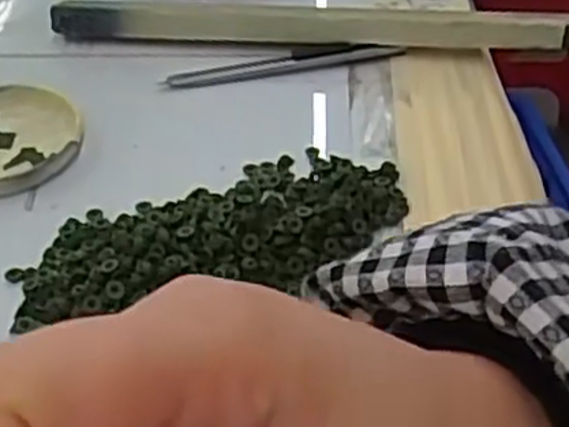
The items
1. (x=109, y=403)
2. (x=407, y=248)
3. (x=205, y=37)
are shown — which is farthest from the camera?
(x=205, y=37)

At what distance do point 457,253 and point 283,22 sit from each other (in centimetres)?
31.6

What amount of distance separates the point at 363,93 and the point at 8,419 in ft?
1.205

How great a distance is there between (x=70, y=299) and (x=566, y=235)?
0.192 metres

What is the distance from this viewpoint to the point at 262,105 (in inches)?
18.82

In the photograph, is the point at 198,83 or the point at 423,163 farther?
the point at 198,83

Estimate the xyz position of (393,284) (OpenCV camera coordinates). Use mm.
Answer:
(25, 16, 206)

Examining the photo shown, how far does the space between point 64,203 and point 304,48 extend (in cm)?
16.3

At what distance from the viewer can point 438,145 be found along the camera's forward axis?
1.420ft

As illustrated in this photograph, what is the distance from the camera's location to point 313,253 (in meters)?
0.364

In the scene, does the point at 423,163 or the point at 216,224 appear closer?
the point at 216,224

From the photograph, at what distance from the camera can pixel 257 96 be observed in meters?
0.481

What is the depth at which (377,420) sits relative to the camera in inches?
6.11

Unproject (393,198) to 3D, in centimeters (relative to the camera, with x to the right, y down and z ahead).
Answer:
(4.7, -0.6, 38.8)

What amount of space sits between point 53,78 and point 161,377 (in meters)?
0.379

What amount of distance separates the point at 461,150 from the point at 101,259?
17.9 centimetres

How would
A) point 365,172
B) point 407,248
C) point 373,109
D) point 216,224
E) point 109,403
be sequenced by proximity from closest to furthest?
1. point 109,403
2. point 407,248
3. point 216,224
4. point 365,172
5. point 373,109

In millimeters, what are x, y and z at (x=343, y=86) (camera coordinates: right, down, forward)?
(31, -66, 479)

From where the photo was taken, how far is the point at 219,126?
0.471 metres

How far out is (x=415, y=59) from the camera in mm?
485

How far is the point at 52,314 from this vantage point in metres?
0.344

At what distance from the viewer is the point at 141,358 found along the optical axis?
0.443ft

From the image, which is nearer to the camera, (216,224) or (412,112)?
(216,224)
